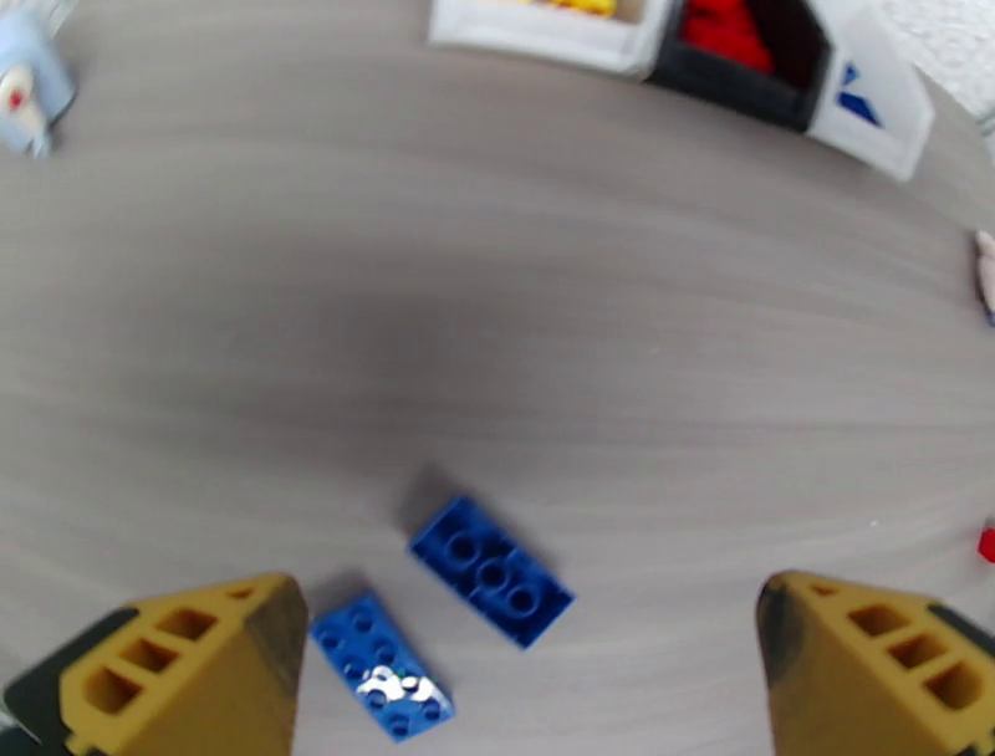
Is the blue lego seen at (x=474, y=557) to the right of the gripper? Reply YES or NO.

NO

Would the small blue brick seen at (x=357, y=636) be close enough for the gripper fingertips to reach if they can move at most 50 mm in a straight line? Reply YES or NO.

NO

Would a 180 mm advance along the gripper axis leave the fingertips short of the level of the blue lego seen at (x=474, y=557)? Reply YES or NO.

NO

